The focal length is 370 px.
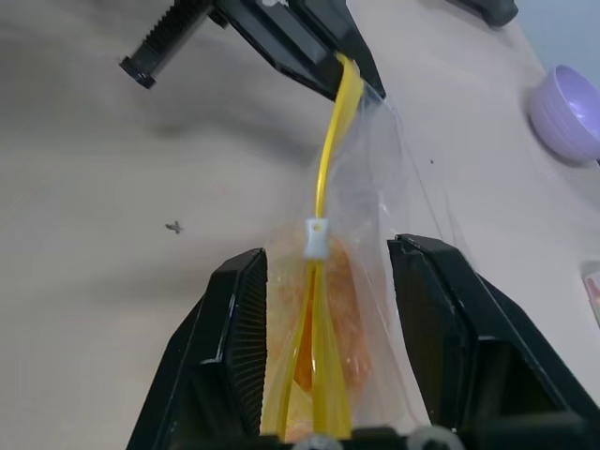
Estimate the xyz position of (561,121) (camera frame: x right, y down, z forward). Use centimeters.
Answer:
(31.5, -12.3, 43.3)

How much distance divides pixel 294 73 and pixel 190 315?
3.89 inches

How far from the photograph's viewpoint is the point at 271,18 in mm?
127

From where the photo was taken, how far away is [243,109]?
0.247 m

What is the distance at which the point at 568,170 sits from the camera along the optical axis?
478mm

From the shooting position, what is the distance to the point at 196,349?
6.4 cm

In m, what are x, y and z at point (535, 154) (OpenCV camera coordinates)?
(0.300, -0.089, 0.457)

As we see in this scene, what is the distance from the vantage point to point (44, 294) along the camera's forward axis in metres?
0.156

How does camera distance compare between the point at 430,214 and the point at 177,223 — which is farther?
the point at 430,214

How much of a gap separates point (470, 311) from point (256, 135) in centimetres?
20.5

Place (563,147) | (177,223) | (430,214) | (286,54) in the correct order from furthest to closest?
(563,147), (430,214), (177,223), (286,54)

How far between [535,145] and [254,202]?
41.9cm

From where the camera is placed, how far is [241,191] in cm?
22.5

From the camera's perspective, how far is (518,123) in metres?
0.474

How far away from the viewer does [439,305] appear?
66mm

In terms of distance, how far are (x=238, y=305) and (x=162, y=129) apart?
0.174 m

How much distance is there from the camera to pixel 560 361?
0.061 m

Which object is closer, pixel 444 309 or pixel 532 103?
pixel 444 309

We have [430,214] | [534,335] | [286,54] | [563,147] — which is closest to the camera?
[534,335]

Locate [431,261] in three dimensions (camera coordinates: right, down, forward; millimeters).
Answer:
(28, 7, 75)

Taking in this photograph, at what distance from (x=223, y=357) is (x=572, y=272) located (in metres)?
0.429
